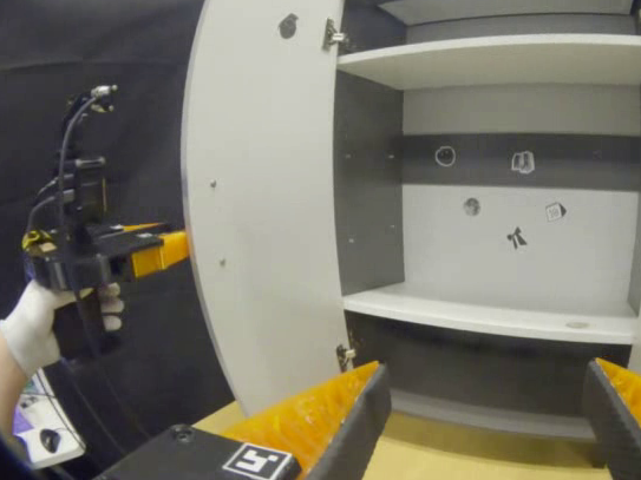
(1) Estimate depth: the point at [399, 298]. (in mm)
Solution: 293
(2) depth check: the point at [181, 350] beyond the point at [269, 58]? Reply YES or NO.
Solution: YES
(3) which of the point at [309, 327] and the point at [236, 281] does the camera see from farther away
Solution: point at [309, 327]
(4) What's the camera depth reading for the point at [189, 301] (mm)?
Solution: 483
